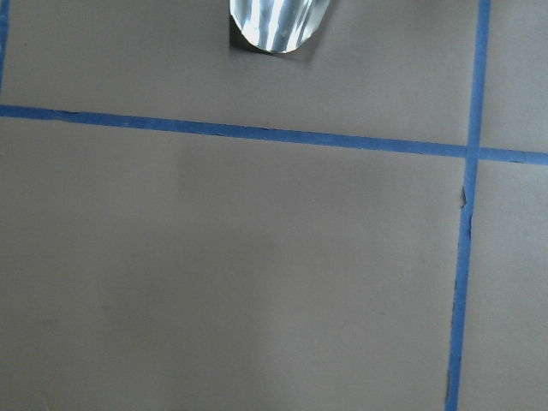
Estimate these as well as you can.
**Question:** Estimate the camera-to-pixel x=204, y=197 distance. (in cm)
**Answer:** 32.7 cm

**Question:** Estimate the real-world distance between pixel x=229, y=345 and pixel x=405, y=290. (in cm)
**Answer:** 15.0 cm

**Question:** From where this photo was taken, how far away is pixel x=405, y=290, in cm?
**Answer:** 32.4 cm

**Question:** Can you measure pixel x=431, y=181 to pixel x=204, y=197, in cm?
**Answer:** 18.8 cm

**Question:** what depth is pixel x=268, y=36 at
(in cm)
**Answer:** 32.1 cm

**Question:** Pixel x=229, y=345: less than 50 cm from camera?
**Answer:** yes

